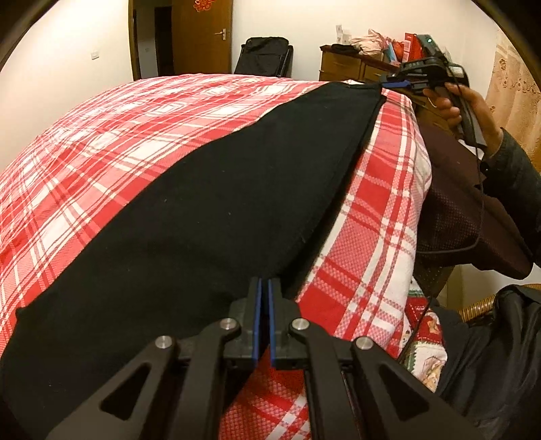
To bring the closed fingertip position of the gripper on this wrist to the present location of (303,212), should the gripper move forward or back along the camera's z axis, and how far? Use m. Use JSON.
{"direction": "forward", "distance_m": 0.032}

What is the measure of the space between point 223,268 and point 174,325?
49 millimetres

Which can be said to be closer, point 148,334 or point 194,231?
point 148,334

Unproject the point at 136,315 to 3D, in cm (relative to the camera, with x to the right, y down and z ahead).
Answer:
(-8.2, 5.4, 10.7)

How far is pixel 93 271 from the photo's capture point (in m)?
0.117

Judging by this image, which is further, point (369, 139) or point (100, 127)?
point (100, 127)

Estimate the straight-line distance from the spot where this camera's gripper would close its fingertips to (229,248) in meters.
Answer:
0.033

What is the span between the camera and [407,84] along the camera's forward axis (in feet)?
0.812

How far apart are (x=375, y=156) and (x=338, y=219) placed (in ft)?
0.342

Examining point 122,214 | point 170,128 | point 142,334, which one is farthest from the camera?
point 170,128

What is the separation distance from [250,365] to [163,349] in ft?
0.109

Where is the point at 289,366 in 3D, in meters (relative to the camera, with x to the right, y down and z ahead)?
(0.009, 0.050, 0.065)

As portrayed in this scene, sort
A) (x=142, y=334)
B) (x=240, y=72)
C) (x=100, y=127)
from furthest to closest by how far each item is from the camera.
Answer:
(x=240, y=72) > (x=100, y=127) > (x=142, y=334)

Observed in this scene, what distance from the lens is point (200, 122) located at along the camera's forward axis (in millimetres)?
286

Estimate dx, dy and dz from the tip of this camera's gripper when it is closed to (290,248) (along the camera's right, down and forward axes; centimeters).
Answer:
(1.9, -2.2, 1.5)

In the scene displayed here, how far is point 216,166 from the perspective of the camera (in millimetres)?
187

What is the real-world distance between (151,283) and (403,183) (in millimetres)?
242

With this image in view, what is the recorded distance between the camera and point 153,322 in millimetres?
106

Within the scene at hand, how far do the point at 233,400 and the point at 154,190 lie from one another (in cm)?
17.7

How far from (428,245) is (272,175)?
24.2 centimetres

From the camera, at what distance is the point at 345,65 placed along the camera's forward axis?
1.047 meters

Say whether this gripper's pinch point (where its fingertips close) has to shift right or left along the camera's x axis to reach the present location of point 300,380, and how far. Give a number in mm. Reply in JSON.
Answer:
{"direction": "right", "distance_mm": 22}

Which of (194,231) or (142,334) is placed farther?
(194,231)

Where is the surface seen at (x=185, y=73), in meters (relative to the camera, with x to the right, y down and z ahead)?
(-1.089, -2.165, 2.089)

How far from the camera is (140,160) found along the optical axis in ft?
0.710

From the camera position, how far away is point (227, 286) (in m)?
0.124

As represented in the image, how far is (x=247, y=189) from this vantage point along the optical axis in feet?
0.562
